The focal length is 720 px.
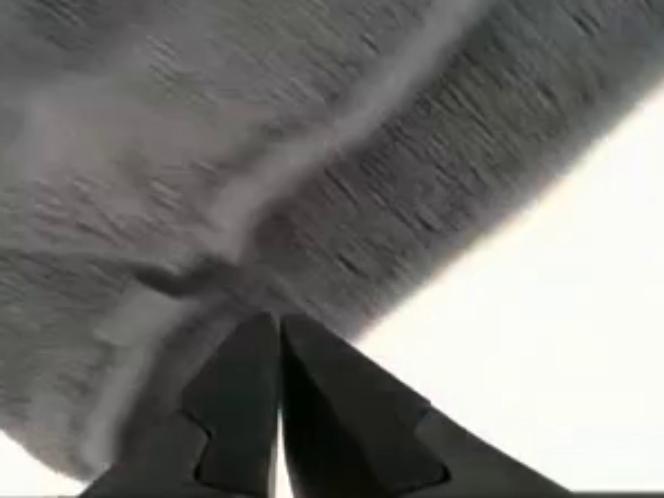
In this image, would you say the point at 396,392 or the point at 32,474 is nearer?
the point at 396,392

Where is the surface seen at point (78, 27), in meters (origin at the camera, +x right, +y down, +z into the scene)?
(-0.062, -0.054, 0.168)

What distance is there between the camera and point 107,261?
0.181 metres

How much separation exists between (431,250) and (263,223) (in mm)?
42

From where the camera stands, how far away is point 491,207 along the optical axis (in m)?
0.182

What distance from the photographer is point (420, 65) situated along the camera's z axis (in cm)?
17.0

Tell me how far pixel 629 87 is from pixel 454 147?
0.132ft

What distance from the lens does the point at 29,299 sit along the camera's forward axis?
18.2 centimetres

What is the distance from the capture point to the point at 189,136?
0.175 metres

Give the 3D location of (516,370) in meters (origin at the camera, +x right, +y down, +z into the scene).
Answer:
(0.045, 0.030, 0.193)

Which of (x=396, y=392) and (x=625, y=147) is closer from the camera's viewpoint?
(x=396, y=392)

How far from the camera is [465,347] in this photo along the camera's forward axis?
0.192 metres

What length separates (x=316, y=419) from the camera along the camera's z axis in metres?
0.082

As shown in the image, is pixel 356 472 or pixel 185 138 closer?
pixel 356 472

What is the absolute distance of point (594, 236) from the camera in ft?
0.605

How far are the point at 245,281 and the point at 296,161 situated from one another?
0.034 m

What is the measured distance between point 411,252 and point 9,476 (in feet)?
0.457

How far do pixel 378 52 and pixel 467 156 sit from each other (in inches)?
1.30

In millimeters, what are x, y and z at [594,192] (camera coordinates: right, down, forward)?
(61, -14, 182)

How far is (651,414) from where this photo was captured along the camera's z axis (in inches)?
7.62

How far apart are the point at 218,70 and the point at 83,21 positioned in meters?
0.036
